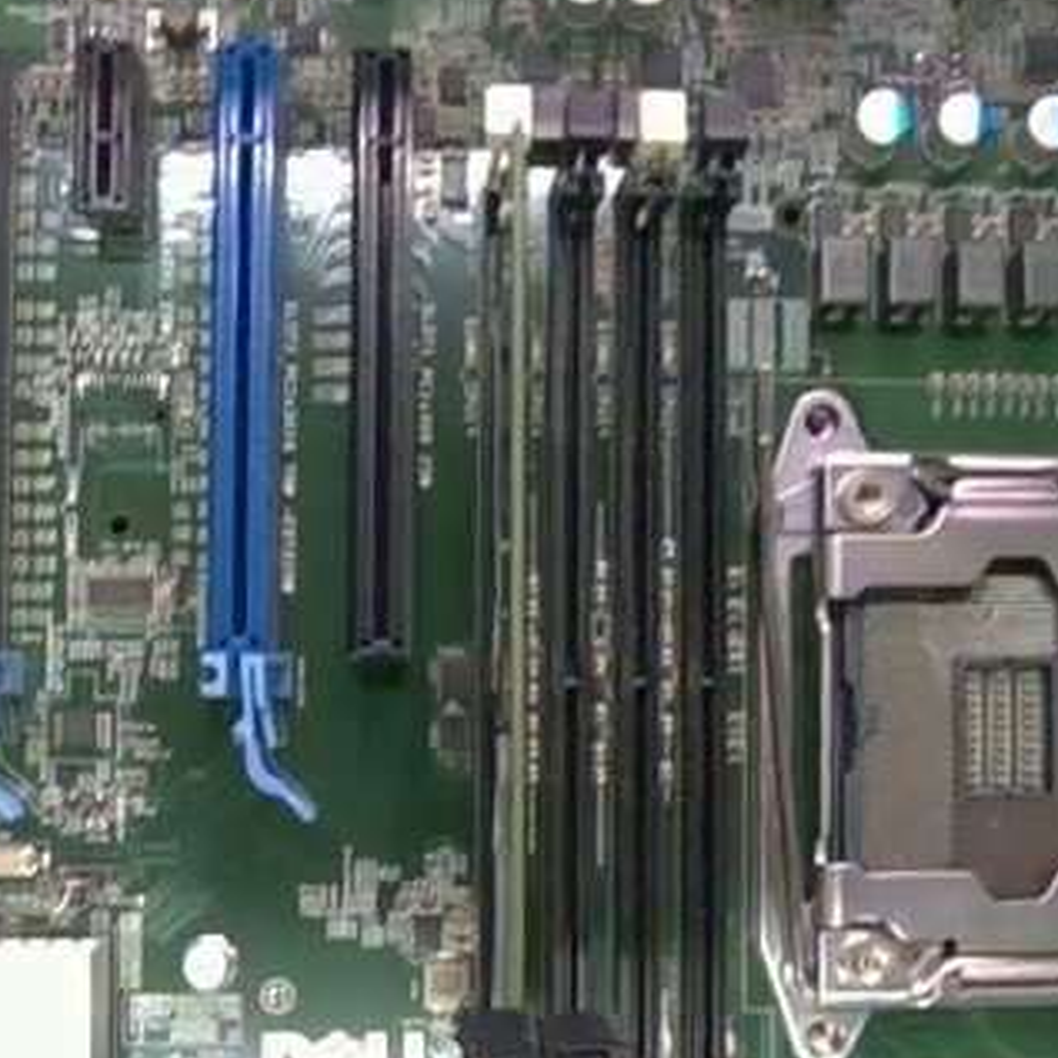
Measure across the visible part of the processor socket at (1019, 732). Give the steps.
True span ≈ 8.3 cm
Opposite edges: (1019, 458), (1019, 1002)
Span in pixels = 1002 − 458 = 544 px
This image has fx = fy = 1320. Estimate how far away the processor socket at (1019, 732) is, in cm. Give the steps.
Depth = focal length × true span / span in pixels = 1320 × 8.3 / 544 = 20.1 cm
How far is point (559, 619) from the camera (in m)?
0.200
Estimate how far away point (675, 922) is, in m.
0.199
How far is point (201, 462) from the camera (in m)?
0.200
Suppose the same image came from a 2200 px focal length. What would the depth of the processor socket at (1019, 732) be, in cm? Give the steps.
Depth = focal length × true span / span in pixels = 2200 × 8.3 / 544 = 33.6 cm
